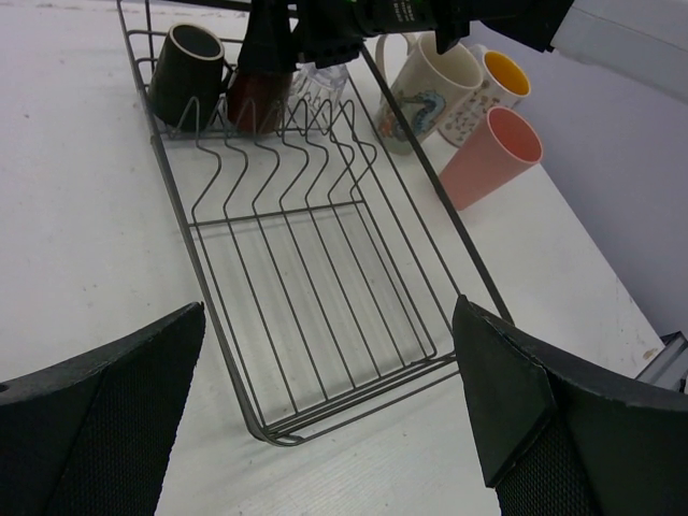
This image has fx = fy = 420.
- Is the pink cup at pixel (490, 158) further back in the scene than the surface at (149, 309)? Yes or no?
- yes
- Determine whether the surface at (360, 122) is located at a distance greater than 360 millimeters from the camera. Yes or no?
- yes
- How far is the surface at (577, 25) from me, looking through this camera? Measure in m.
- Around 0.249 meters.
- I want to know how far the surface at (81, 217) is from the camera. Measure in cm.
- About 36.6 centimeters.
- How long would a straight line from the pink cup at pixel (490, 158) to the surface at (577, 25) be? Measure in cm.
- That's roughly 25.9 centimeters.
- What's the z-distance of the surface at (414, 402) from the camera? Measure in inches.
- About 16.9 inches from the camera.
